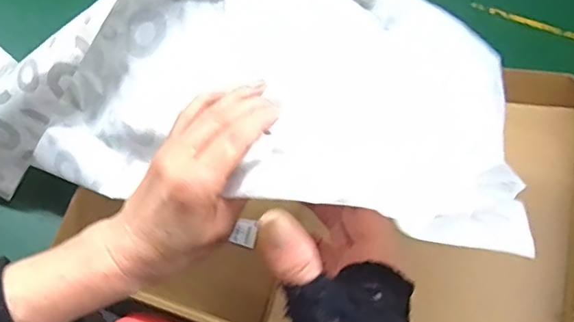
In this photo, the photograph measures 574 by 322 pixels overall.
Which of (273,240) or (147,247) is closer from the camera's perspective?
(273,240)

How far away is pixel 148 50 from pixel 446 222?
0.349m

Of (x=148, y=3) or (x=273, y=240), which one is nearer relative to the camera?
(x=273, y=240)

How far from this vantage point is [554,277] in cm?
49.8

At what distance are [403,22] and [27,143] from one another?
1.376ft

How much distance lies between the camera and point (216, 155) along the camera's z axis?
30.4 cm

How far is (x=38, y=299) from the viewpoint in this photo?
11.64 inches

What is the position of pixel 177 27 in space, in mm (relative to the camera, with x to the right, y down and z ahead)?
(-104, -125, 490)

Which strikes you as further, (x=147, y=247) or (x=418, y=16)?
(x=418, y=16)

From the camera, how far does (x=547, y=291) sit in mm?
494

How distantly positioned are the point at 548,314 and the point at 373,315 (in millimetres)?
285

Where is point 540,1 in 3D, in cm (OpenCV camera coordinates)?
(45.0, -29.2, 104.7)

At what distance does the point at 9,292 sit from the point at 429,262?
365 mm

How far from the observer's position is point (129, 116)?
50.7cm

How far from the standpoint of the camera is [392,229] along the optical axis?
0.527 metres

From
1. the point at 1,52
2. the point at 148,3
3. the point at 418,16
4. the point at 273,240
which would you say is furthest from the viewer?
the point at 1,52

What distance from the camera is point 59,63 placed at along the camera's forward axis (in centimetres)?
50.1

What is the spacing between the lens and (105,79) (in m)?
0.531

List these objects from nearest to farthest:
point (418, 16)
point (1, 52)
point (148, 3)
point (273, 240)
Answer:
1. point (273, 240)
2. point (418, 16)
3. point (148, 3)
4. point (1, 52)

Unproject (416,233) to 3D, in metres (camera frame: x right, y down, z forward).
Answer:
(0.056, 0.032, 0.249)

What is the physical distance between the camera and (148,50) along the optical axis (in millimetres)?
498

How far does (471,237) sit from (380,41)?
0.217 m

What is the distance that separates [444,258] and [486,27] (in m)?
0.466
